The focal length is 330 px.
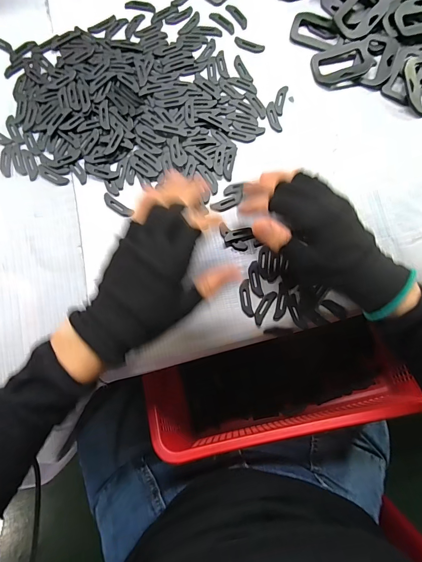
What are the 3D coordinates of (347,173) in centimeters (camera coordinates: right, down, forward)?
(14.3, -11.2, 34.8)

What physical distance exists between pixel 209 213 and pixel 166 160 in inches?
2.82

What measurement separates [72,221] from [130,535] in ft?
1.166

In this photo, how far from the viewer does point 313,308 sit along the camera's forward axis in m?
0.321

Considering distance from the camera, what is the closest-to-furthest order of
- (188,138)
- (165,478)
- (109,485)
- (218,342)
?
(218,342) < (188,138) < (165,478) < (109,485)

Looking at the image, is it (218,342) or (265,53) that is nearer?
(218,342)

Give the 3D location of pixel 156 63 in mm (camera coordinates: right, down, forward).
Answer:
(-60, -240, 367)

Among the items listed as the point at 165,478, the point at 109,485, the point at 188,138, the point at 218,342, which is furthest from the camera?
the point at 109,485

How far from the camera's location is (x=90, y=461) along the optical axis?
0.461 meters

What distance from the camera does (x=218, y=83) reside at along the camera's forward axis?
364 mm

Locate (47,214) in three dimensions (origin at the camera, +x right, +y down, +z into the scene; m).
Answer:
(-0.165, -0.067, 0.337)

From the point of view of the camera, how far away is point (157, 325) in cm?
25.4

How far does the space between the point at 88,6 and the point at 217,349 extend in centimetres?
41.9

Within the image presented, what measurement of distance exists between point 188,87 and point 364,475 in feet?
1.698

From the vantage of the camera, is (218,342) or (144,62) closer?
(218,342)

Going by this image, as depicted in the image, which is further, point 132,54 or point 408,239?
point 132,54

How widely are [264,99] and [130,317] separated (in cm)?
28.0

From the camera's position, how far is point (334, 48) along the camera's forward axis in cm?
37.1

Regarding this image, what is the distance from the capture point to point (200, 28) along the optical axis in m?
0.381

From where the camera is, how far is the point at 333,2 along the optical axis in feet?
1.259

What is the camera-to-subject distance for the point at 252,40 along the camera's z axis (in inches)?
14.95

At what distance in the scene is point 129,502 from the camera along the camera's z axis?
406 millimetres

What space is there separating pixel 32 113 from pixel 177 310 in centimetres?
27.7
